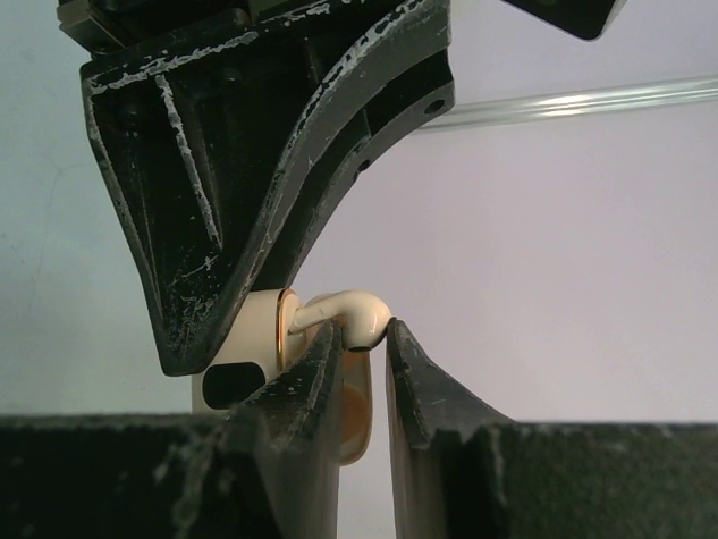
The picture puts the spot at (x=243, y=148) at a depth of 5.3 inches.
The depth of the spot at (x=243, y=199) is 5.2 inches.
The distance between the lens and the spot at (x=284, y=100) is 5.2 inches.
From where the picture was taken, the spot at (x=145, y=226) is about 5.4 inches away.
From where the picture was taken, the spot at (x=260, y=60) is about 5.1 inches away.
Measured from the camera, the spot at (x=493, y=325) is 28.7 inches away.
